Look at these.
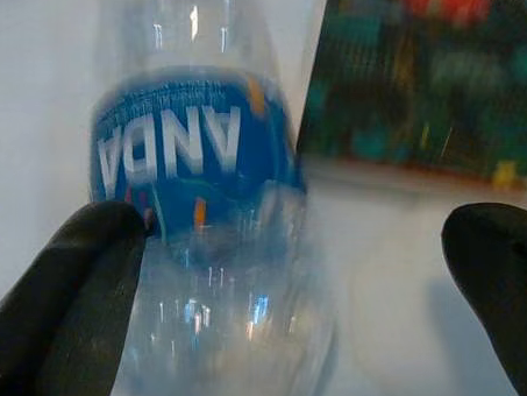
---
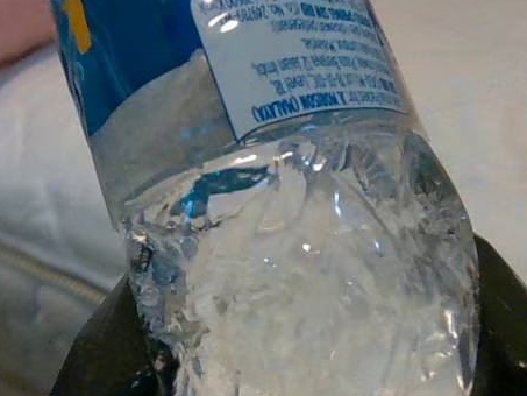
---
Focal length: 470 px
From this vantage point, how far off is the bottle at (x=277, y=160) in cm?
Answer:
roughly 6.3 centimetres
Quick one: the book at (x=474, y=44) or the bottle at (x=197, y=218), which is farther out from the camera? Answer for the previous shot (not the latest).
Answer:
the book
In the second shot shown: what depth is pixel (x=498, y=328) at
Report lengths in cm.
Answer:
roughly 6.4 centimetres
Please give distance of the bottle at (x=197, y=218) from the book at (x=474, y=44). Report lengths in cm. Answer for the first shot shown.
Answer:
roughly 13.1 centimetres
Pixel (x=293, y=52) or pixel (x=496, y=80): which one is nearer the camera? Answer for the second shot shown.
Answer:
pixel (x=293, y=52)
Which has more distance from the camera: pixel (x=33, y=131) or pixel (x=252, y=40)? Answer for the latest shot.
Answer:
pixel (x=33, y=131)
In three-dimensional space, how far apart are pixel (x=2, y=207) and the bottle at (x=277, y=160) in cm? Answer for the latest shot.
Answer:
roughly 41.7 centimetres
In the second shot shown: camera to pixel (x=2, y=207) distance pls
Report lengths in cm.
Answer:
roughly 41.2 centimetres
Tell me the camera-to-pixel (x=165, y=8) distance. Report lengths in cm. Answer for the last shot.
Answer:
roughly 6.6 centimetres
